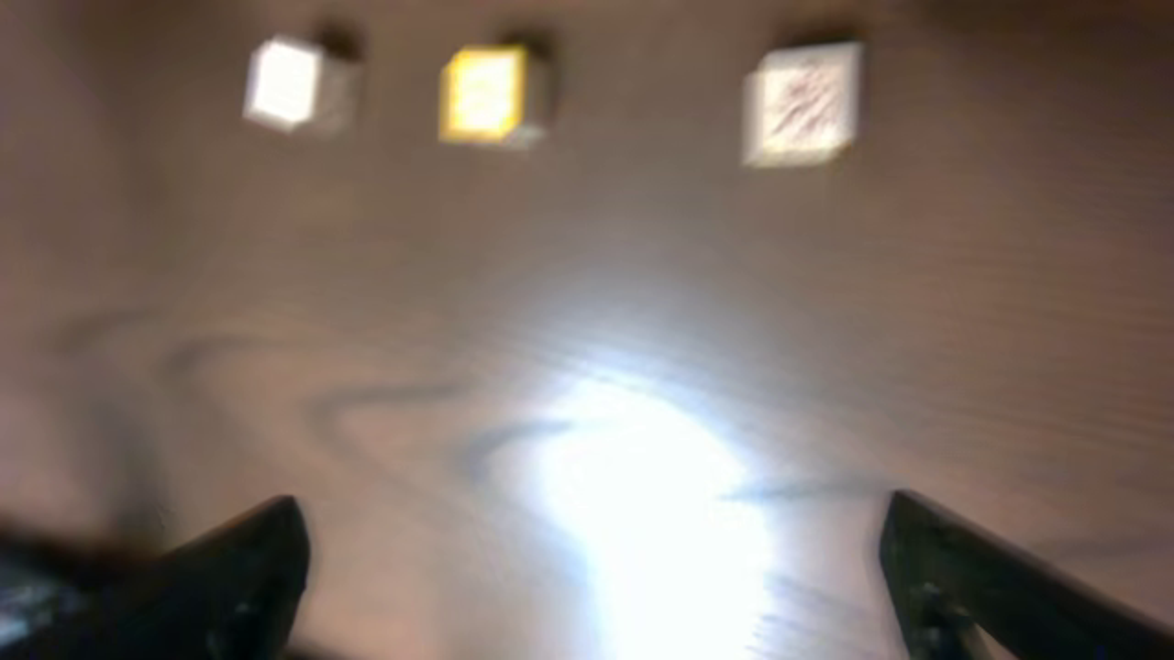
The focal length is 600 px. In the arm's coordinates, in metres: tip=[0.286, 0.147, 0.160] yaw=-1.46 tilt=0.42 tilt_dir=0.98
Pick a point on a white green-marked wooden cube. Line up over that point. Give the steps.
White green-marked wooden cube: pixel (303, 83)
Spot straight below the gripper: (712, 348)
Offset right in the picture ≈ -0.176 m
Offset up in the picture ≈ 0.112 m
Picture right, in the arm's axes = (cos(yaw), sin(yaw)) = (cos(-1.46), sin(-1.46)) = (0.111, -0.994)
Picture up, in the arm's axes = (-sin(yaw), cos(yaw)) = (0.994, 0.111)
Move = offset right × picture right + offset up × picture up = -0.176 × (0.111, -0.994) + 0.112 × (0.994, 0.111) = (0.092, 0.187) m
Target = tip + move = (0.286, 0.147) + (0.092, 0.187) = (0.378, 0.334) m
Length of the move = √(0.092² + 0.187²) = 0.208 m
Lined up to begin with (within 0.02 m)? 0.208 ≥ 0.02, so no
